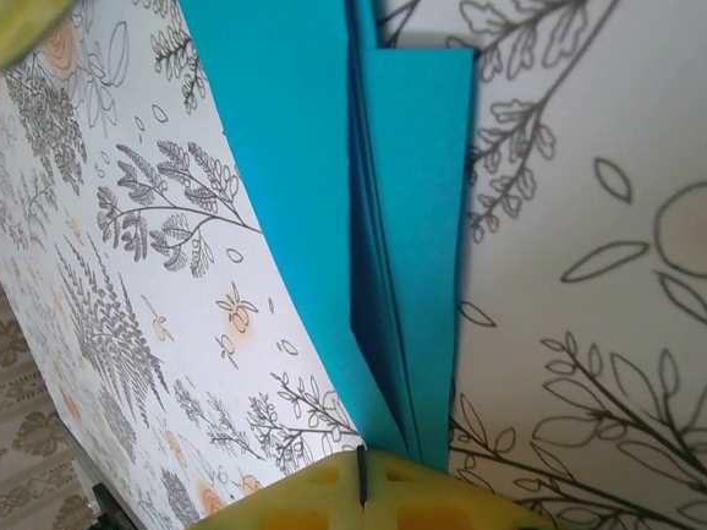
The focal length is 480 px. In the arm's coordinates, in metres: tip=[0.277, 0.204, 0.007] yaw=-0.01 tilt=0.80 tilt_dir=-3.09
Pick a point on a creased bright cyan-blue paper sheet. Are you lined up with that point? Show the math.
Creased bright cyan-blue paper sheet: at (284, 103)
Spot straight below the gripper: (373, 469)
Offset right in the picture ≈ -0.016 m
Offset up in the picture ≈ 0.067 m
Picture right, in the arm's axes = (cos(yaw), sin(yaw)) = (cos(-0.01), sin(-0.01)) = (1.000, -0.010)
Picture up, in the arm's axes = (-sin(yaw), cos(yaw)) = (0.010, 1.000)
Move = offset right × picture right + offset up × picture up = -0.016 × (1.000, -0.010) + 0.067 × (0.010, 1.000) = (-0.015, 0.067) m
Target = tip + move = (0.277, 0.204) + (-0.015, 0.067) = (0.262, 0.271) m
Distance to move = √((-0.015)² + 0.067²) = 0.069 m
Lined up (within 0.02 m)? 0.069 ≥ 0.02, so no
